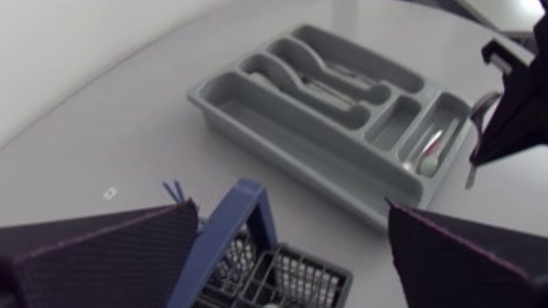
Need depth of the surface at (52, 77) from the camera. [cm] 59.5 cm
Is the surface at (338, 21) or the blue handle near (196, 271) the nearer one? The blue handle near (196, 271)
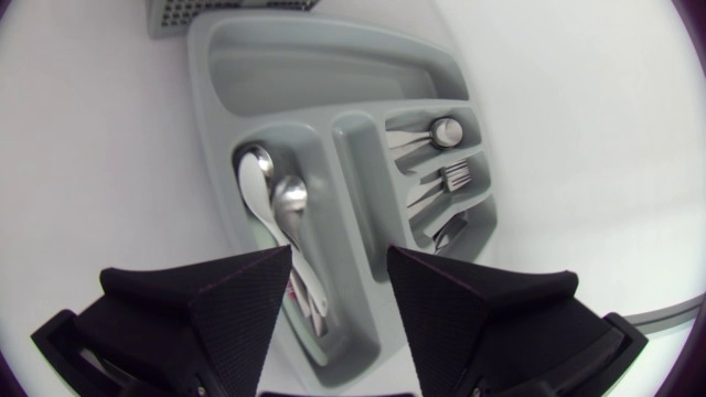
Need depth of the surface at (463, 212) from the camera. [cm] 36.0 cm
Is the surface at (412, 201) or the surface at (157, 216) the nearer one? The surface at (157, 216)
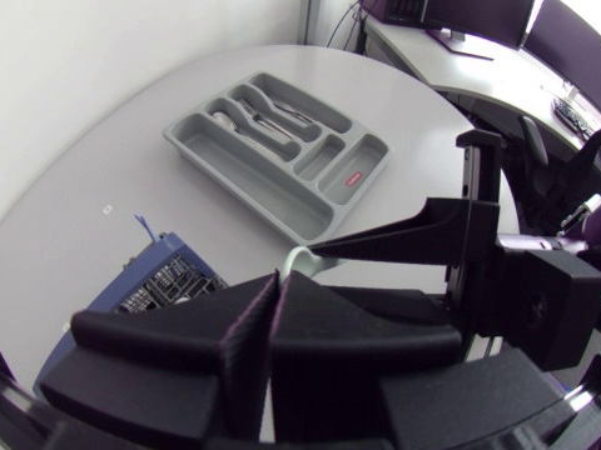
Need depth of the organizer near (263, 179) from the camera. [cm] 49.8 cm
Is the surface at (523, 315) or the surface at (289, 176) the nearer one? The surface at (523, 315)
